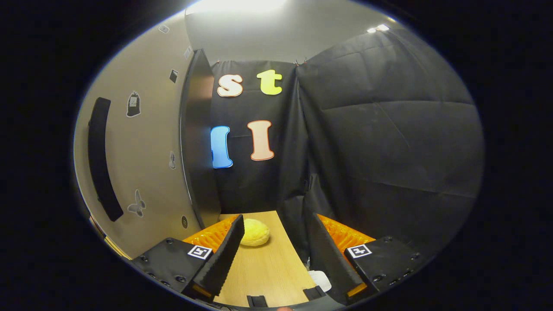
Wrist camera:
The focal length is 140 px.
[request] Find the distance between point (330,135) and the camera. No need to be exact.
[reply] around 865 mm
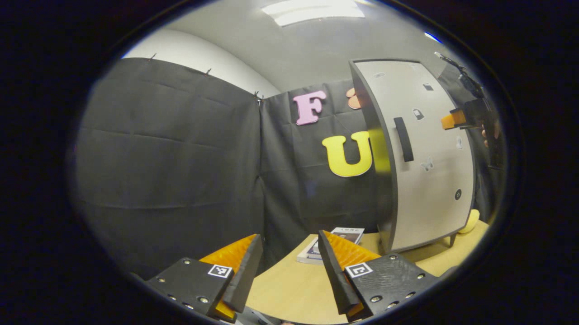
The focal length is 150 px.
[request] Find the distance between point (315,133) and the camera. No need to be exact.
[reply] around 1046 mm
